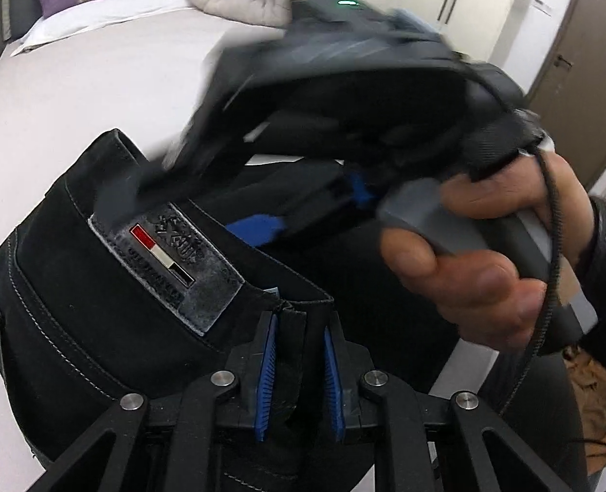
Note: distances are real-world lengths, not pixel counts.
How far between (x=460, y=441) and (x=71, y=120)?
62.1 centimetres

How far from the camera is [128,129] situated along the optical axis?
1.286ft

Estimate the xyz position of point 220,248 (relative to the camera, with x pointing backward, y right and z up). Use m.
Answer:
(-0.140, -0.039, -0.001)

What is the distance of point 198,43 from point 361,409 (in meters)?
0.952

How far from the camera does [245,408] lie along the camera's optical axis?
0.070 meters

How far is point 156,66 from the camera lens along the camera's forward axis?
21.97 inches

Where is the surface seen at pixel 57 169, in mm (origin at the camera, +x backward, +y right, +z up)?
(-310, -346, 110)

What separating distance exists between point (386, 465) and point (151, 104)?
0.576m

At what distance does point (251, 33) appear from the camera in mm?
825

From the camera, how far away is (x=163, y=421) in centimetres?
6.3

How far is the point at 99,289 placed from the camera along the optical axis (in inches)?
4.82

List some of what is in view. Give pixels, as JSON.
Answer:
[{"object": "brown door", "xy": [599, 52]}, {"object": "white bed", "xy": [64, 90]}]

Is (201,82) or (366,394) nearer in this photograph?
(366,394)

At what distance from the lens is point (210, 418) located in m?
0.062

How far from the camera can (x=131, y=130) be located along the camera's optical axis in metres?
0.393

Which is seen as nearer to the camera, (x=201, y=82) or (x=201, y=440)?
(x=201, y=440)

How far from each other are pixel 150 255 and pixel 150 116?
40.9cm

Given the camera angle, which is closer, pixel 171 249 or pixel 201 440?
pixel 201 440
